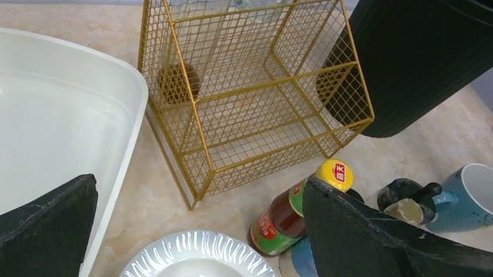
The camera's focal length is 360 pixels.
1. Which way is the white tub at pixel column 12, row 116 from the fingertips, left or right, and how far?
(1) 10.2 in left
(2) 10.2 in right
1
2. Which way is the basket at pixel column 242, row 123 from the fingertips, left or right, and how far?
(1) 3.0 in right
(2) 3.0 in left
1
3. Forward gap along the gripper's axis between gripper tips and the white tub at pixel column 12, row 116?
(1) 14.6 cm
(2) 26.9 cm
2
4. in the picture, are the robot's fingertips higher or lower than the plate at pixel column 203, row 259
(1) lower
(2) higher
2
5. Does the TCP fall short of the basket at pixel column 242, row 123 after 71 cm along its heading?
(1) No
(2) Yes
1
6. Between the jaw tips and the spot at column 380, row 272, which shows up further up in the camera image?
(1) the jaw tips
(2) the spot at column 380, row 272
1
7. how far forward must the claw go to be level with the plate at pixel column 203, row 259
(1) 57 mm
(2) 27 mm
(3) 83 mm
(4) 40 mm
3
